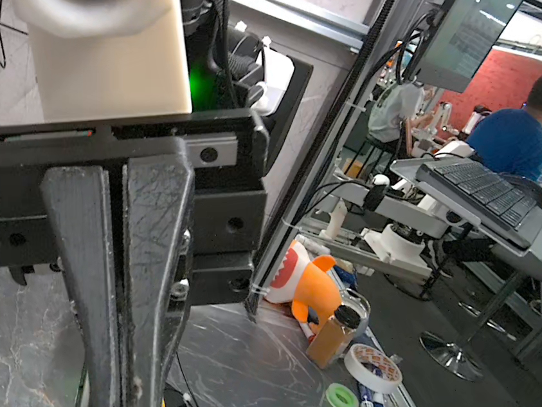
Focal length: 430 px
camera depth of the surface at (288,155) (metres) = 0.784
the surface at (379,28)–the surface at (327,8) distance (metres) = 0.077
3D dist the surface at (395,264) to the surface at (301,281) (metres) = 0.528
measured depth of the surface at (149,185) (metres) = 0.123
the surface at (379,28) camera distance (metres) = 0.711
